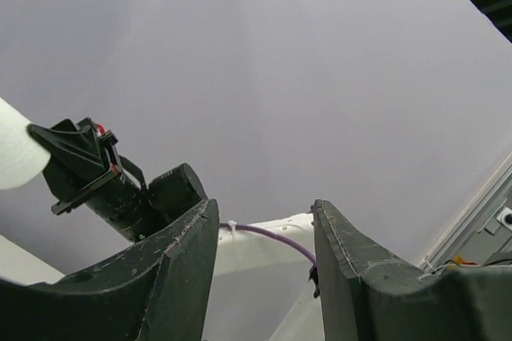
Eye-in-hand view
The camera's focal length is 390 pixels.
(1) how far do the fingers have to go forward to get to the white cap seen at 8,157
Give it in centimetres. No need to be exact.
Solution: 13 cm along the approach axis.
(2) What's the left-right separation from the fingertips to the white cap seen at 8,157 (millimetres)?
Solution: Should be 226 mm to the left.
